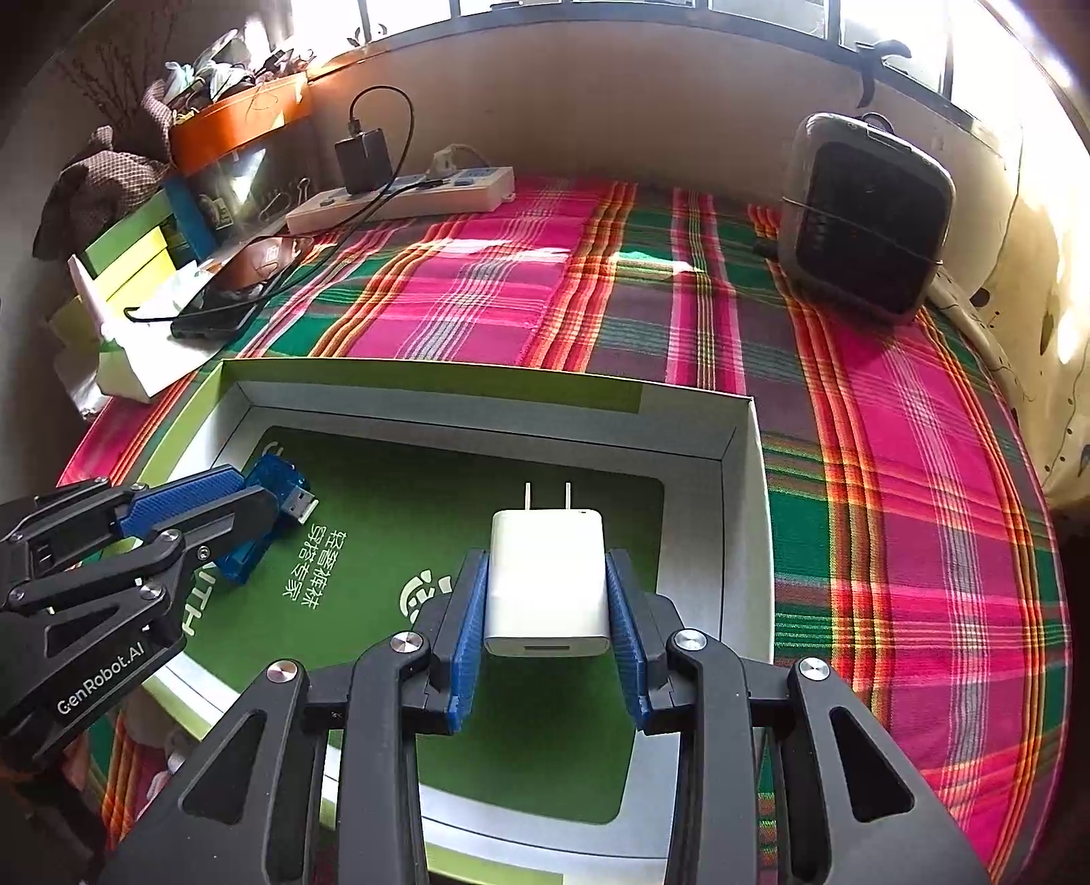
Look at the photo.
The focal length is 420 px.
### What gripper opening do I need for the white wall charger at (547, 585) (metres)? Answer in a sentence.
A grasp on the white wall charger at (547, 585) requires a jaw opening of about 0.031 metres.

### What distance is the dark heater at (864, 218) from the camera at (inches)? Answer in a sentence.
The camera sees the dark heater at (864, 218) at a depth of 6.5 inches.

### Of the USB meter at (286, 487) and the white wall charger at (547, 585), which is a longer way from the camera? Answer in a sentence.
Of the USB meter at (286, 487) and the white wall charger at (547, 585), the camera is farther from the USB meter.

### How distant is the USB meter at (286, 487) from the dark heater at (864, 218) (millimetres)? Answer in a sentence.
The estimated distance from the USB meter at (286, 487) to the dark heater at (864, 218) is 337 millimetres.

